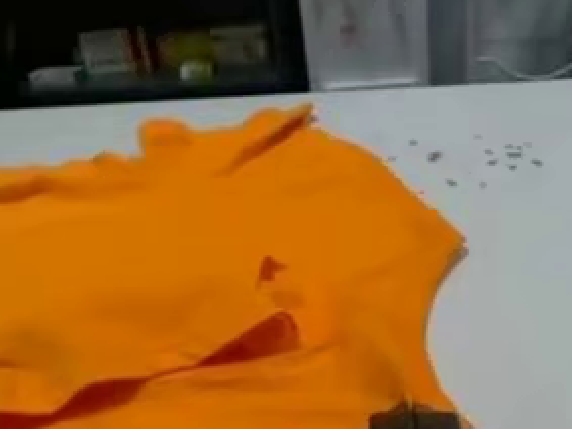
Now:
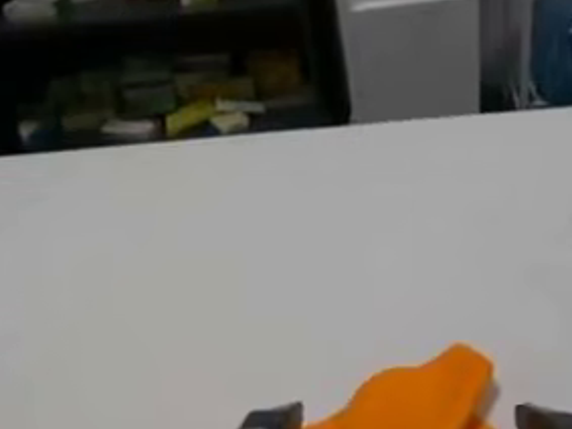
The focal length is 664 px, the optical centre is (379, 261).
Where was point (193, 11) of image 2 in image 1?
[190, 84]
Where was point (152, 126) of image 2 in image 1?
hidden
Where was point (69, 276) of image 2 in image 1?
[61, 156]
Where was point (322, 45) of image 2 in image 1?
hidden
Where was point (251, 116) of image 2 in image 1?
hidden
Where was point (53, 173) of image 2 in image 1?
[58, 115]
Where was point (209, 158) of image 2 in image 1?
[162, 109]
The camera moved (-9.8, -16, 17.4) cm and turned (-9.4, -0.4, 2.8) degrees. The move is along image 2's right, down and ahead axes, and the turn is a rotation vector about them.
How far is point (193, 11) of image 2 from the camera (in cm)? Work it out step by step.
In image 1: (190, 84)
Lens distortion: small
With the camera's turn undone = (190, 84) rotated by (9.4, 0.4, -2.8) degrees = (172, -28)
Parallax in y = -28 - 11 = -39 px
Pixels from centre = -28 - 261 = -289 px
Depth = (focal length · move down - pixels from centre · move ahead) / parallax = (664 · (-16) - (-289) · 17.4) / (-39) = (-10624 - (-5028.6)) / (-39) = -5595.4 / (-39) = 143.5 cm
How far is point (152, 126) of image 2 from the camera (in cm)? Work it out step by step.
In image 1: hidden, so can't triangulate
Estimated depth ≈ 169.4 cm
